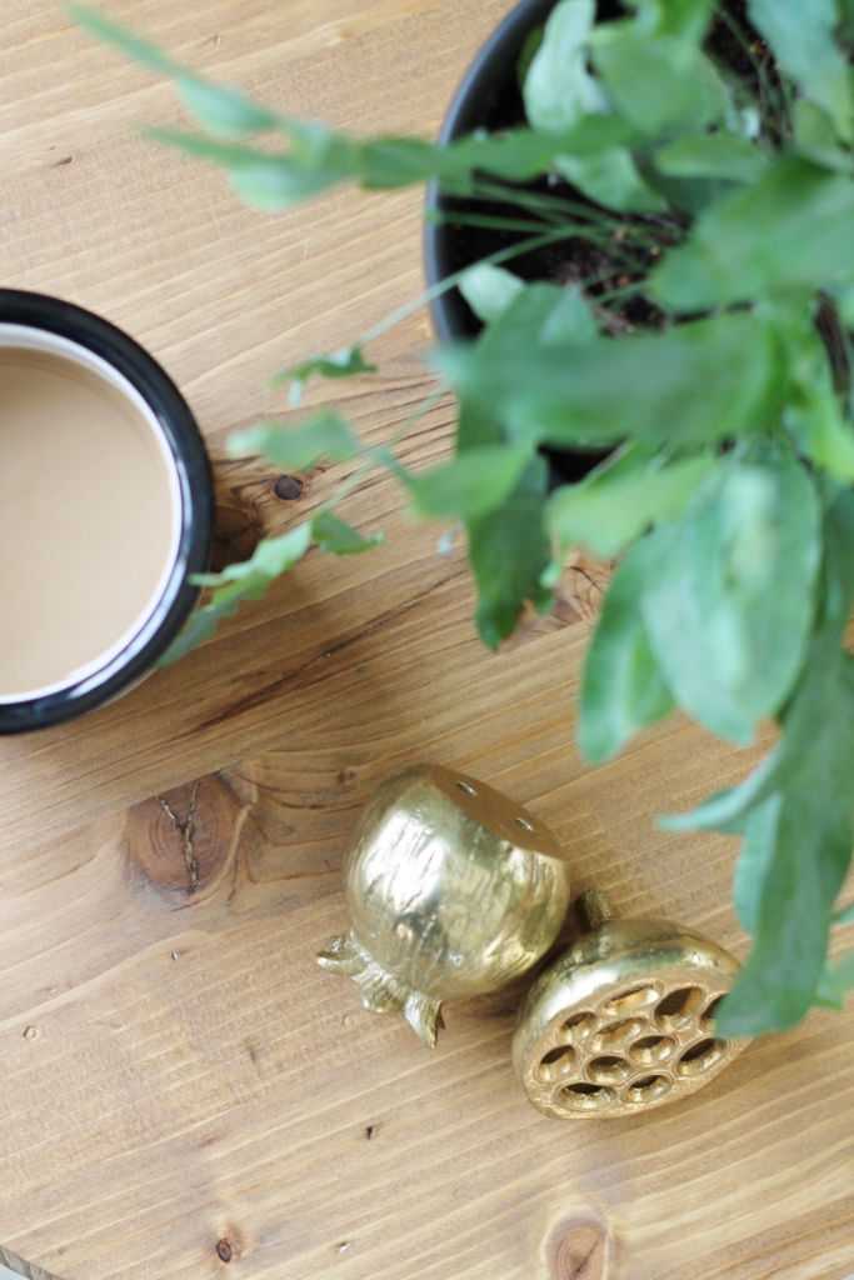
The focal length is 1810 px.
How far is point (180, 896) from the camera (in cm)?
40.7
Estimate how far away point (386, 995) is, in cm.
39.0
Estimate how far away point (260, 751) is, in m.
0.407
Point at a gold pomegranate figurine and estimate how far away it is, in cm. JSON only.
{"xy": [443, 895], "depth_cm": 37.2}
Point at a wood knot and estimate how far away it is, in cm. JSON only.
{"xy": [183, 836], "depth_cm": 40.8}
